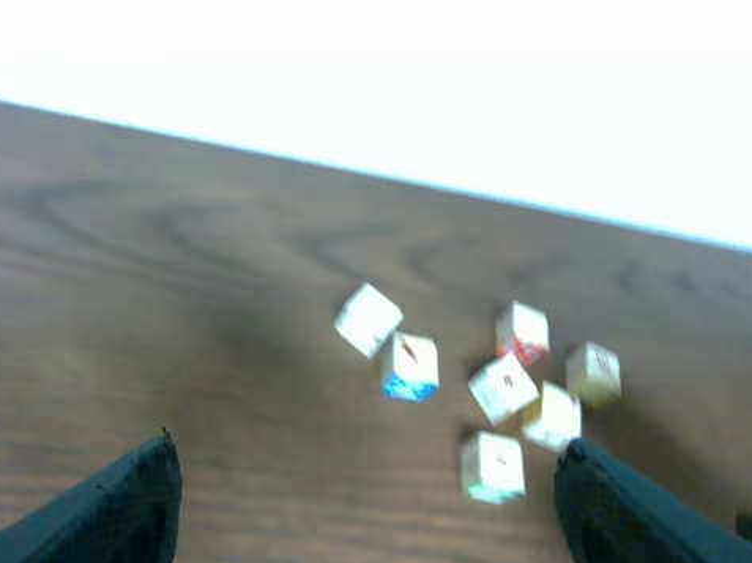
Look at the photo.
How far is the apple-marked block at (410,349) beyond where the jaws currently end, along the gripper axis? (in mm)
222 millimeters.
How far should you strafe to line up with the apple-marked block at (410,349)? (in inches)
Right by 1.1 inches.
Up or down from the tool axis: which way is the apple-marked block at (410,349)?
Down.
